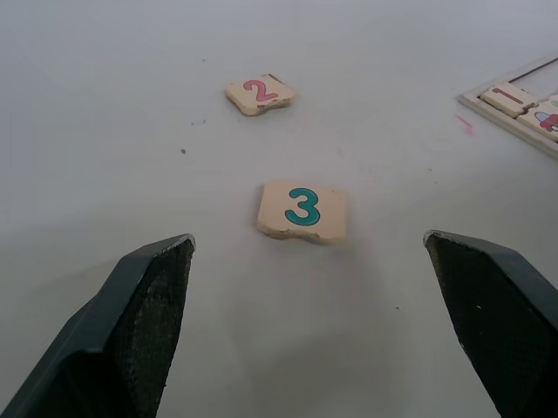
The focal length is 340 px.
Q: Tell me the distance from the camera to the point at (x=338, y=224). Reply in plain English.
A: The image puts the point at (x=338, y=224) at a depth of 0.141 meters.
Q: Is the point at (x=112, y=333) more in the foreground than the point at (x=187, y=129)?
A: yes
Q: Does the point at (x=482, y=243) sit beyond the 0.04 meters mark from the camera?
A: yes
Q: The point at (x=540, y=287) vs the point at (x=270, y=371), which is nearer the lens? Reply in plain English.
A: For the point at (x=540, y=287) versus the point at (x=270, y=371), closer to the camera is the point at (x=540, y=287).
Q: How long would a straight line from the point at (x=338, y=224) to the point at (x=482, y=243) be? Reply in plain English.
A: The segment joining the point at (x=338, y=224) and the point at (x=482, y=243) has a length of 0.065 meters.
Q: Does the point at (x=258, y=343) fall at a range of less than 0.3 meters from the camera?
A: yes
